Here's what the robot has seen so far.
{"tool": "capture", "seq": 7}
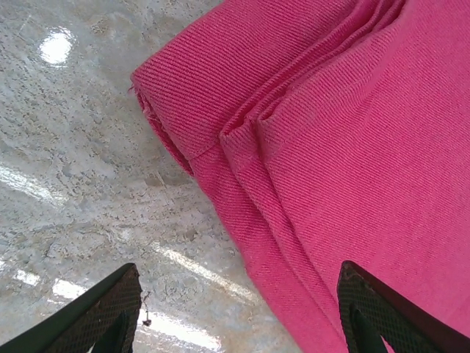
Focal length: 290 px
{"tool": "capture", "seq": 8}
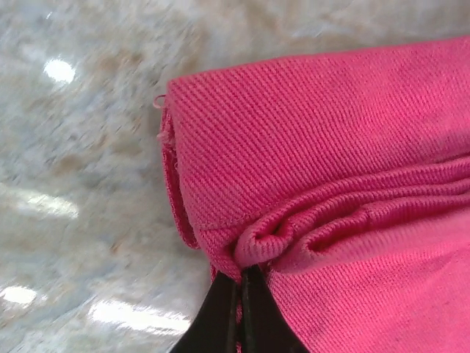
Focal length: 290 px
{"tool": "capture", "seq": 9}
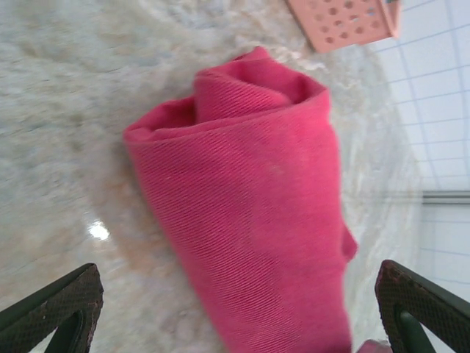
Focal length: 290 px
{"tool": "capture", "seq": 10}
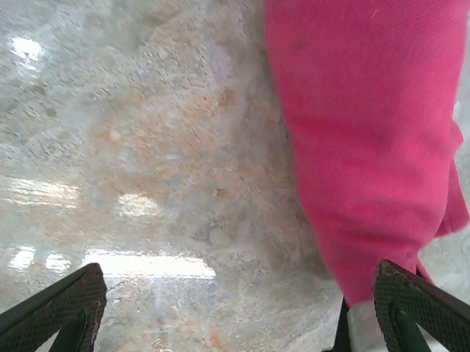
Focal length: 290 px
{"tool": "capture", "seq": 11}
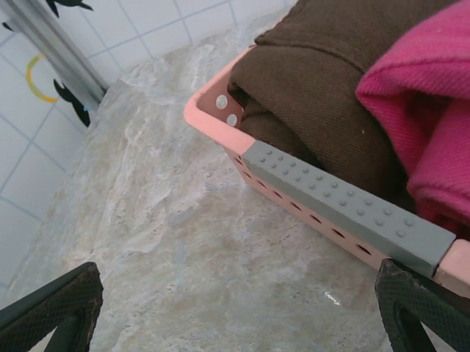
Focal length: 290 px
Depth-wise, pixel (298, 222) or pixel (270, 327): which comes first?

Pixel (270, 327) is in front.

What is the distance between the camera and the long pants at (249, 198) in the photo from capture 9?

Its depth is about 5 in.

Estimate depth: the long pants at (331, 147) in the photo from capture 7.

That's 5 in.

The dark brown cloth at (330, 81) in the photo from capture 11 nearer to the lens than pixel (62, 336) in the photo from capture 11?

no

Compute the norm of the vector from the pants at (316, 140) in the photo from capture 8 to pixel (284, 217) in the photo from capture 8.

The distance is about 1 in.

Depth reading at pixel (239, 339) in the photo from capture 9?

Somewhere near 6 in.

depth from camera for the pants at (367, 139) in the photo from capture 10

That's 6 in.

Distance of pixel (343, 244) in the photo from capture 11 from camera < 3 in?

no

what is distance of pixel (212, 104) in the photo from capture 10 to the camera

Its depth is about 7 in.

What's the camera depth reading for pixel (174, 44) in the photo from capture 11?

It's 18 in away.

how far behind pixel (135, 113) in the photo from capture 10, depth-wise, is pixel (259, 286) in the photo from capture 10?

Something like 2 in.

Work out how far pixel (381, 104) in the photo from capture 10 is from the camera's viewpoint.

Estimated at 5 in.

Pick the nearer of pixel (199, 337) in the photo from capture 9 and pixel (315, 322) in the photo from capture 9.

Going with pixel (315, 322) in the photo from capture 9.

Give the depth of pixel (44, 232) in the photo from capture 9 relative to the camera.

The camera is 5 in from pixel (44, 232) in the photo from capture 9.

